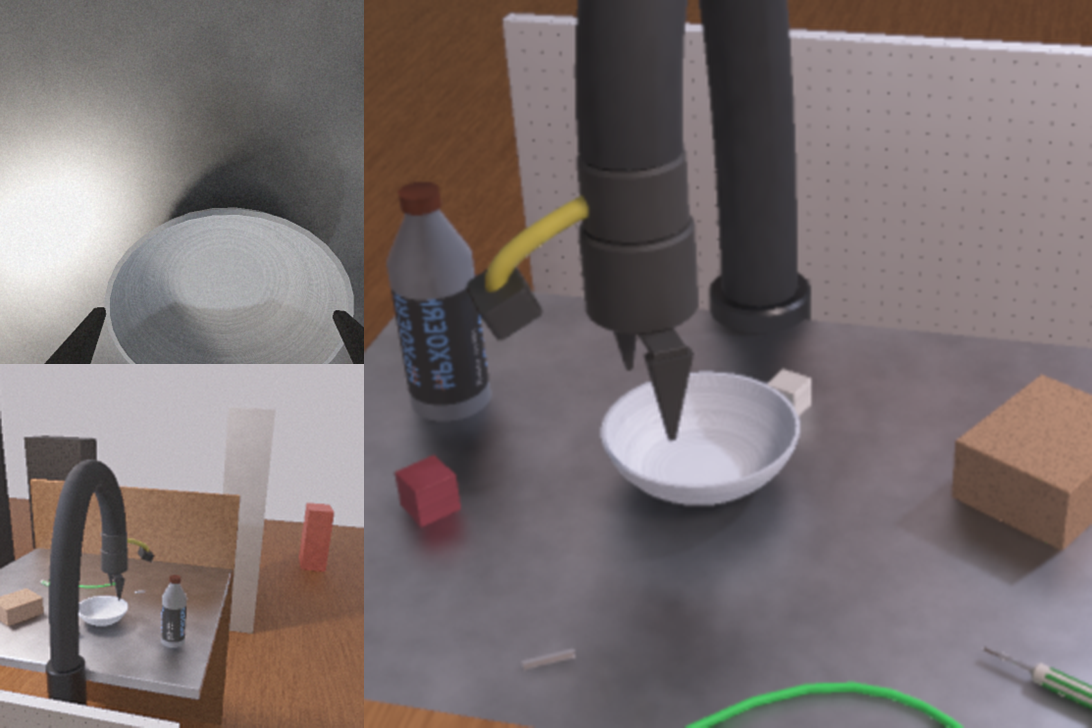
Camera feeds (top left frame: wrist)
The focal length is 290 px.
| distance camera to the bowl at column 228, row 304 | 202 mm |
| distance camera to pixel column 243, row 219 | 165 mm |
| distance camera to pixel column 290, row 330 | 187 mm |
| distance camera to pixel column 189, row 357 | 197 mm |
| distance camera to pixel column 79, row 119 | 176 mm |
| distance camera to pixel column 136, row 57 | 164 mm |
| distance camera to pixel column 6, row 290 | 220 mm |
